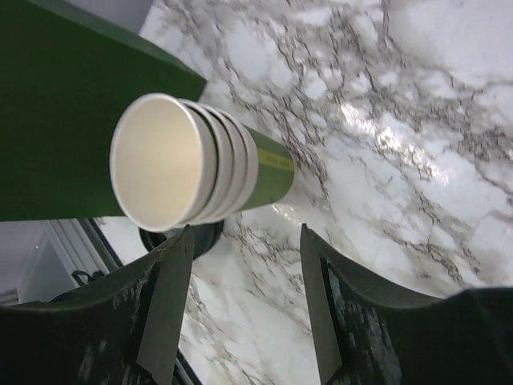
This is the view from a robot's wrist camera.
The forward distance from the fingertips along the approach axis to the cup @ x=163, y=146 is 10 centimeters.
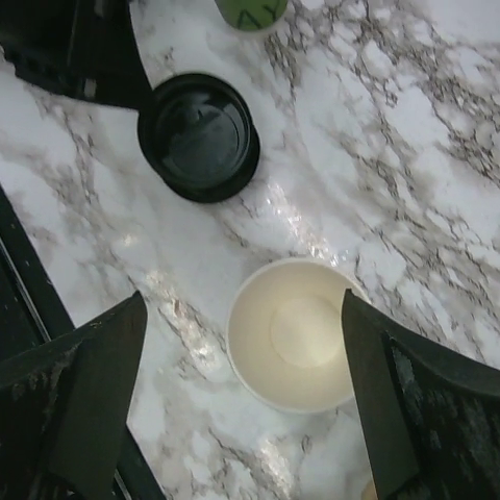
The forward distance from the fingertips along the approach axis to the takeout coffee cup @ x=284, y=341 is 8 centimeters.
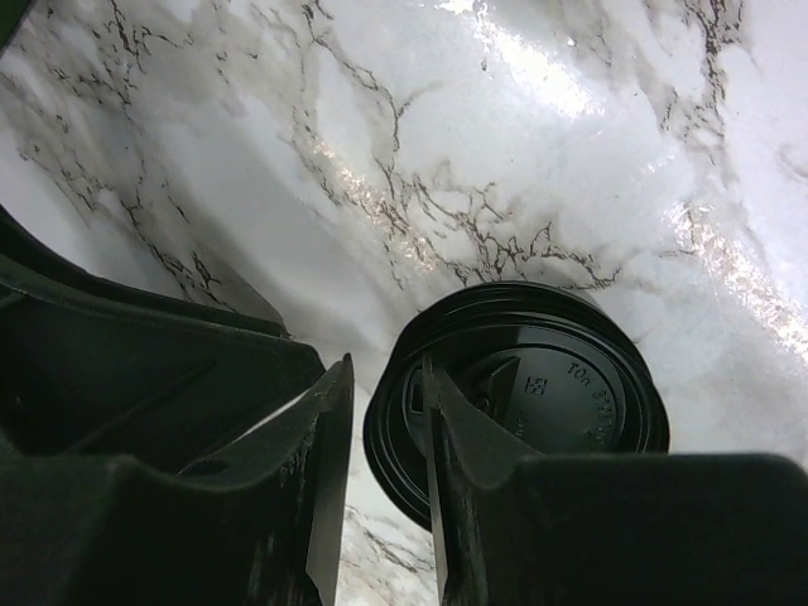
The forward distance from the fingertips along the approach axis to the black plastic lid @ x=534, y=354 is 1 centimeter.
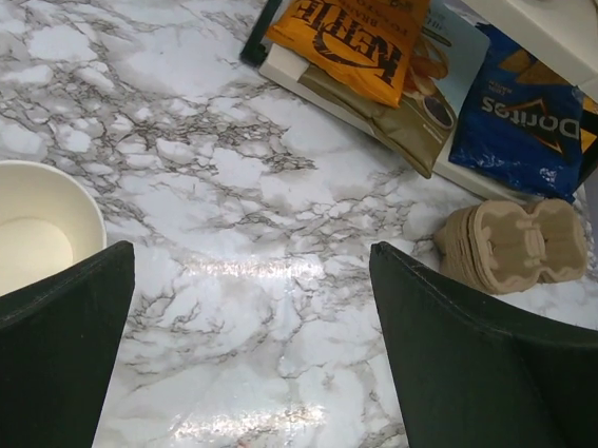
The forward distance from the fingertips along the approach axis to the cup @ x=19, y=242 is 10 centimeters.
